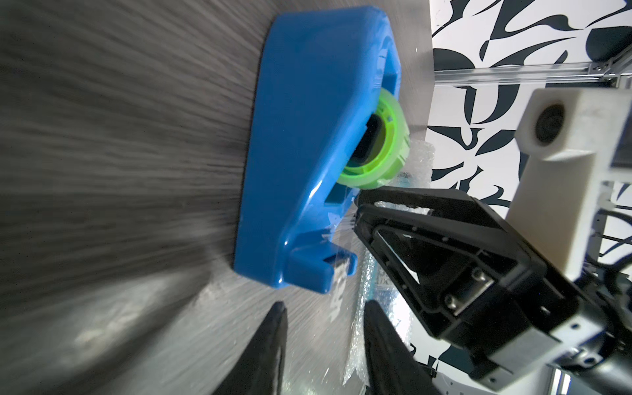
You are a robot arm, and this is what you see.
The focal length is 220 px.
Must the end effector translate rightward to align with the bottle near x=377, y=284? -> yep
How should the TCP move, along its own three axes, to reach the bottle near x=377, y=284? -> right 3.0 in, then down 5.6 in, then forward 5.7 in
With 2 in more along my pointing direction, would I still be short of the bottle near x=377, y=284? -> yep
